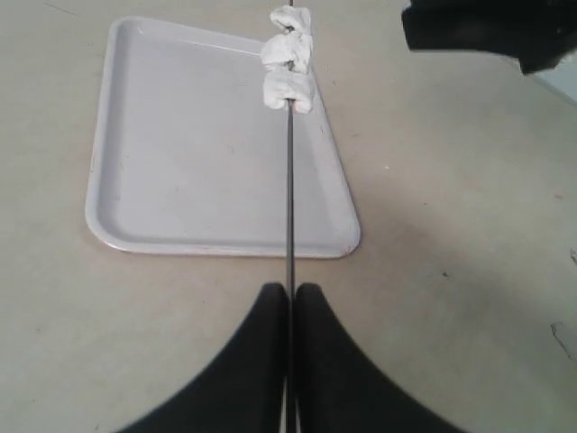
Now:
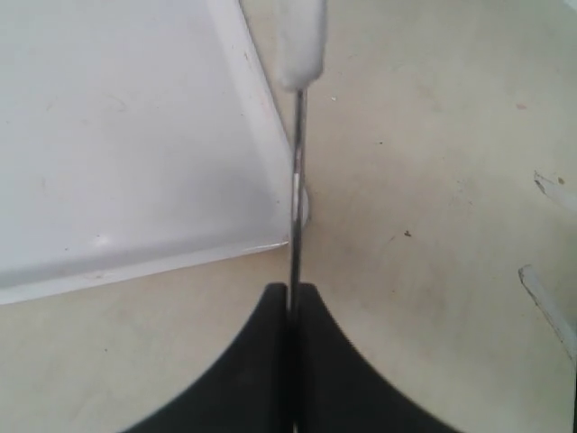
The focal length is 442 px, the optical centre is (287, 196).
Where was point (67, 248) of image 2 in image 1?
[186, 230]
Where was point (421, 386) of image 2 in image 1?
[448, 393]
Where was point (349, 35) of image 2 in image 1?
[404, 127]
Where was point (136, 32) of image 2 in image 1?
[247, 108]
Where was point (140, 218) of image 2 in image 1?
[235, 221]
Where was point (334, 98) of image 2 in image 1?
[387, 168]
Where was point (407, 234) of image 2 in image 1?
[444, 274]
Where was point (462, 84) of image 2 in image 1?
[502, 173]
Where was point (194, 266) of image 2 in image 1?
[269, 260]
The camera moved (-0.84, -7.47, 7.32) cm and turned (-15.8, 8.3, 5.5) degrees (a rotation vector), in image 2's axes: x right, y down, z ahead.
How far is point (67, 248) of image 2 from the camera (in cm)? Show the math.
Match in image 1: (186, 230)
Lens distortion: small
With the camera's turn undone = (186, 230) rotated by (15.8, -8.3, -5.5) degrees = (111, 119)
Parallax in y = 119 − 248 = -129 px
Pixels from centre = 119 − 196 = -77 px
Depth = (focal length × move down − pixels from centre × move ahead) / parallax = (442 × (-7.47) − (-77) × 7.32) / (-129) = (-3301.74 − (-563.64)) / (-129) = -2738.1 / (-129) = 21.2 cm
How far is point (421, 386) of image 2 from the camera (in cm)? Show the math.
Match in image 1: (448, 393)
Lens distortion: small
With the camera's turn undone = (448, 393) rotated by (15.8, -8.3, -5.5) degrees = (380, 244)
Parallax in y = 244 − 386 = -142 px
Pixels from centre = 244 − 196 = 48 px
Depth = (focal length × move down − pixels from centre × move ahead) / parallax = (442 × (-7.47) − 48 × 7.32) / (-142) = (-3301.74 − 351.36) / (-142) = -3653.1 / (-142) = 25.7 cm
